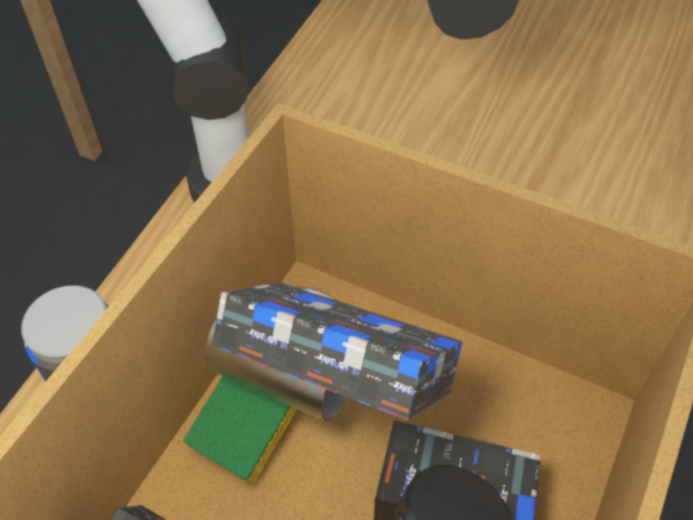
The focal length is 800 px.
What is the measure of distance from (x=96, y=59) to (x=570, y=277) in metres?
1.855

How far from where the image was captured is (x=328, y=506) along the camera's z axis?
2.363ft

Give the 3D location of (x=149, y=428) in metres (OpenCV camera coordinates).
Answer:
(-0.176, 0.150, 0.705)

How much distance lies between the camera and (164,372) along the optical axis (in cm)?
69.2

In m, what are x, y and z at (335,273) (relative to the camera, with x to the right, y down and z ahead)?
(-0.012, 0.015, 0.872)

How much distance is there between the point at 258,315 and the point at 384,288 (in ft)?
0.973

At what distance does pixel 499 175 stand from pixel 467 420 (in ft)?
1.088

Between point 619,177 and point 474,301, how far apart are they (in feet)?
0.992

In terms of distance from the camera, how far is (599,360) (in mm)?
763

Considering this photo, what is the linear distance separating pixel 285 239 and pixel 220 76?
179 mm

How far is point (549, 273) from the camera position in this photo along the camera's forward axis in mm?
707

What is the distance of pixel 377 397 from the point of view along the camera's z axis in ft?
1.743

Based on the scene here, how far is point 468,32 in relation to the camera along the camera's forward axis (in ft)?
2.292

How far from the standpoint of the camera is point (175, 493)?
0.727m

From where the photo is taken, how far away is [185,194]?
3.141 feet

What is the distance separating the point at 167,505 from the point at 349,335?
299mm

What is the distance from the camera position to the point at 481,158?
0.989m

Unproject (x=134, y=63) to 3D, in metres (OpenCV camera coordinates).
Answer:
(-0.590, -0.547, 2.202)
